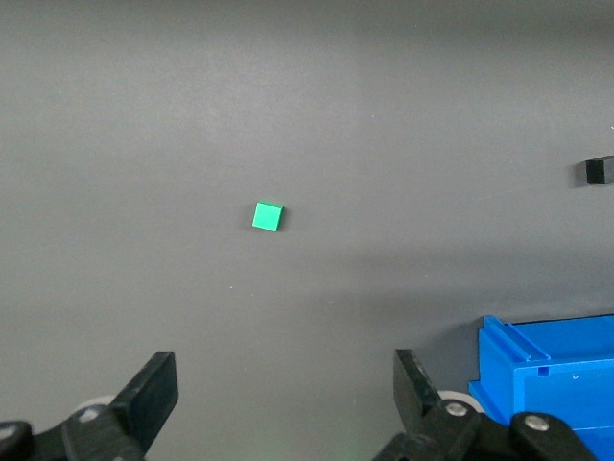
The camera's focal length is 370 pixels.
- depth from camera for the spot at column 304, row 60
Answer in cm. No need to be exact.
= 53
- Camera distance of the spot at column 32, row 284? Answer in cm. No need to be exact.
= 60
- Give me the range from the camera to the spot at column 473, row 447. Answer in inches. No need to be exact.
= 4
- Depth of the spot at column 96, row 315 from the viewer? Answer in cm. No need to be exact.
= 61
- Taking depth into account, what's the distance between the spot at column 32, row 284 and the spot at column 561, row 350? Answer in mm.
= 806
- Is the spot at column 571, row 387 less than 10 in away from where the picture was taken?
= no
